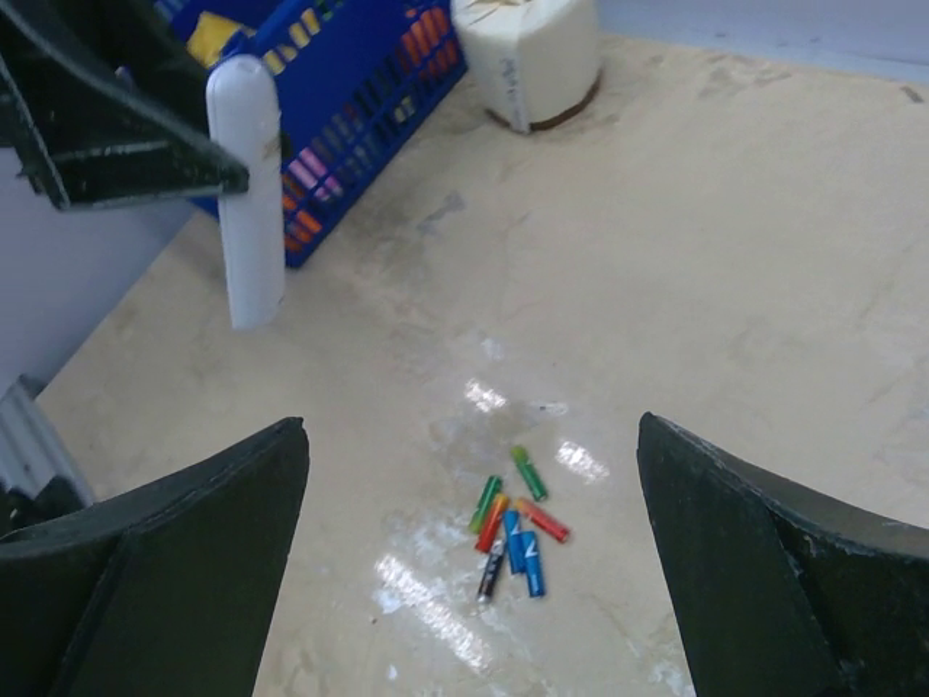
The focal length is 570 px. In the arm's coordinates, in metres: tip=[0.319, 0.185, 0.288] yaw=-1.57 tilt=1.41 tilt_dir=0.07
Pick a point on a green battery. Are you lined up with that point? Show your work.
Green battery: pixel (524, 463)
Going straight down, the gripper lands at: (626, 577)
Error right in the image: about -0.062 m
Error up in the image: about 0.082 m
Image right, in the arm's axes = (cos(yaw), sin(yaw)) = (cos(-1.57), sin(-1.57)) = (0.001, -1.000)
Image up, in the arm's axes = (-sin(yaw), cos(yaw)) = (1.000, 0.001)
Move = error right * image right + error up * image up = -0.062 * (0.001, -1.000) + 0.082 * (1.000, 0.001) = (0.082, 0.062) m
New position = tip + move = (0.319, 0.185) + (0.082, 0.062) = (0.401, 0.247) m
Length of the move = sqrt(0.082^2 + 0.062^2) = 0.103 m
Lined up (within 0.02 m)? 0.103 >= 0.02, so no
